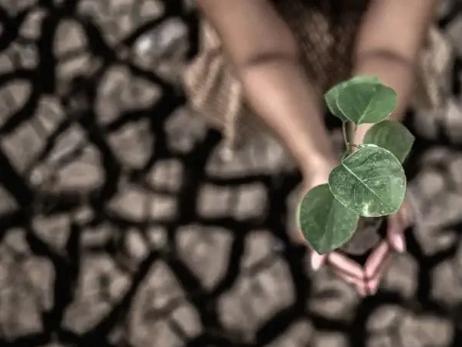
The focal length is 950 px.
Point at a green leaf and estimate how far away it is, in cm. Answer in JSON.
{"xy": [369, 181], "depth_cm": 88.6}
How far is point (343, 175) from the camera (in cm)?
89.6
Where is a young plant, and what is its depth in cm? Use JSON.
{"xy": [358, 166], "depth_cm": 89.2}
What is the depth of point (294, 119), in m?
1.299
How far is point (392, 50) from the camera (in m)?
1.286
